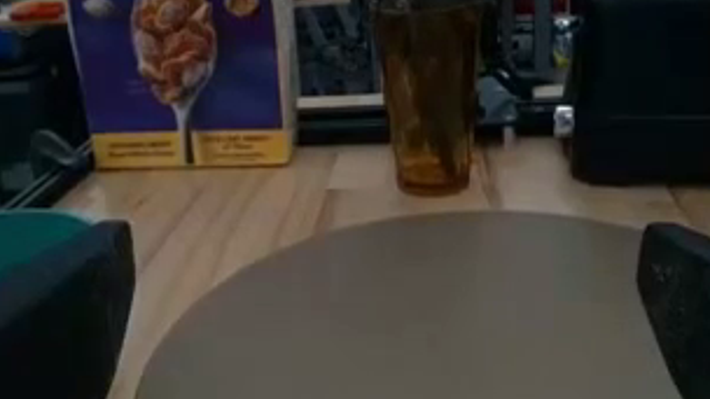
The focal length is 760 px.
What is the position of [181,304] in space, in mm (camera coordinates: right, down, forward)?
(-115, 68, 503)

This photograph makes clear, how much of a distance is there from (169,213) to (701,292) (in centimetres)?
58.3

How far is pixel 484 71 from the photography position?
0.772 m

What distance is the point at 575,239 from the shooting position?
546 mm

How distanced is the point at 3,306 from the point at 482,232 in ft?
1.648

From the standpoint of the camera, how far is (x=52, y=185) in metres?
0.696

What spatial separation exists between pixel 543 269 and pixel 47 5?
2.849 m

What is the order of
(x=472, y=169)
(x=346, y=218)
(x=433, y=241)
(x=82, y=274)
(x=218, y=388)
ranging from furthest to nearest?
(x=472, y=169) → (x=346, y=218) → (x=433, y=241) → (x=218, y=388) → (x=82, y=274)

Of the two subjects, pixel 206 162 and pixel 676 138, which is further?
pixel 206 162

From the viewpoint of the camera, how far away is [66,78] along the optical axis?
2.937 meters

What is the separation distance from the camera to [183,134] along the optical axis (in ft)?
2.395

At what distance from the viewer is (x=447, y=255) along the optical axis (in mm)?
535

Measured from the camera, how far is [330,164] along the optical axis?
2.369 ft

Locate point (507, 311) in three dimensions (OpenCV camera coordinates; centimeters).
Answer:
(9.1, 6.6, 46.4)

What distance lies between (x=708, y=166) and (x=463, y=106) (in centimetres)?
20.0

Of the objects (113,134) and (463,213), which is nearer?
(463,213)

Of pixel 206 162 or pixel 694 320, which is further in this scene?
pixel 206 162

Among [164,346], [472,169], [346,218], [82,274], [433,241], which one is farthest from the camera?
[472,169]

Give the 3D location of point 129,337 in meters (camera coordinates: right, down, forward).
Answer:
(-0.138, 0.083, 0.467)

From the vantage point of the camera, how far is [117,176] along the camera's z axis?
2.426 feet

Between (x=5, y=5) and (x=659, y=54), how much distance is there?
3.042 metres

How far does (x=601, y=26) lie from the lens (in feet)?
1.922

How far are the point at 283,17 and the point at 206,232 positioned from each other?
0.225 m
